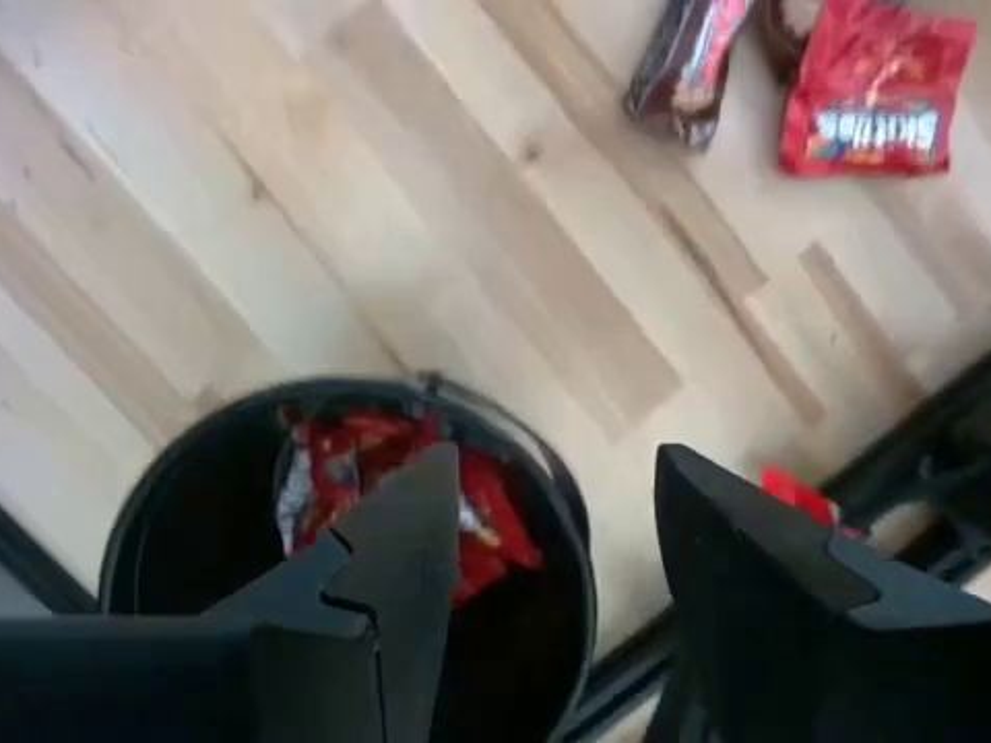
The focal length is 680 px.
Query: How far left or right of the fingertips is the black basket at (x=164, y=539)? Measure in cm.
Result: Best guess: 11.9 cm left.
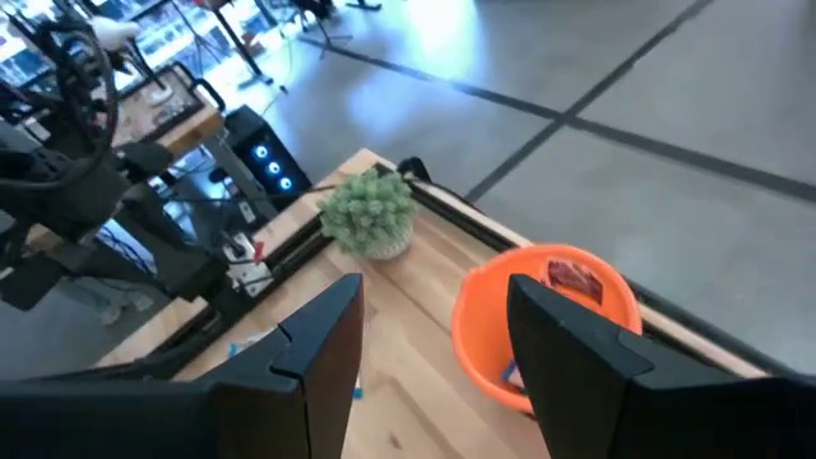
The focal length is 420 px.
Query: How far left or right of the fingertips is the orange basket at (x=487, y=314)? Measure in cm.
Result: Best guess: 7.7 cm right.
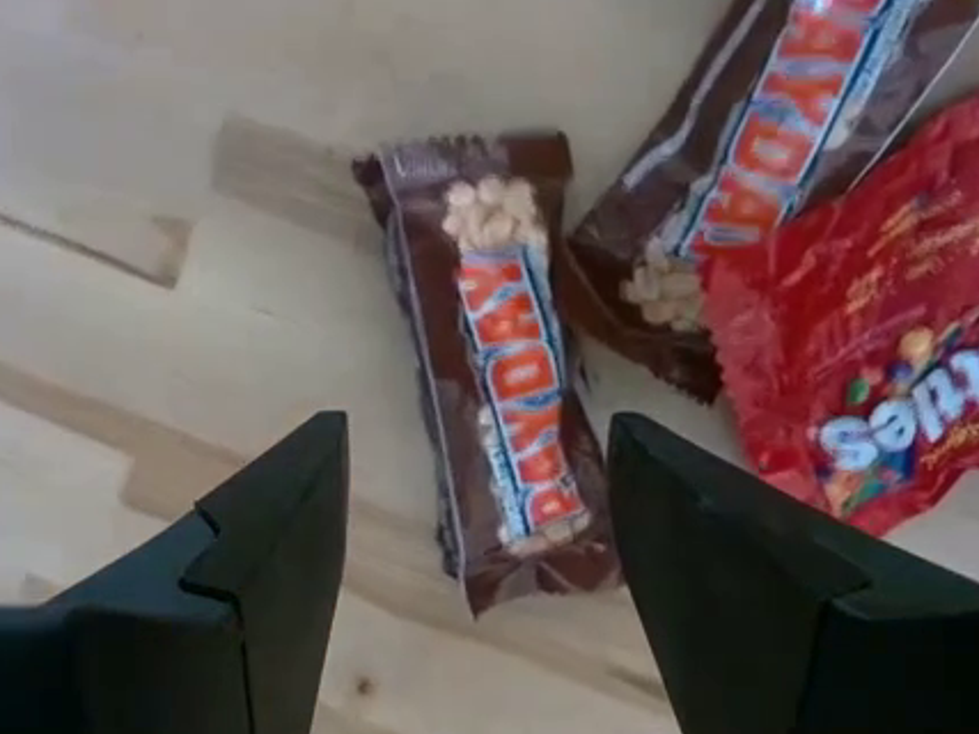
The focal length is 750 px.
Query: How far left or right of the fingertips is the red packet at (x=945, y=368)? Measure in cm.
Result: Best guess: 8.7 cm right.
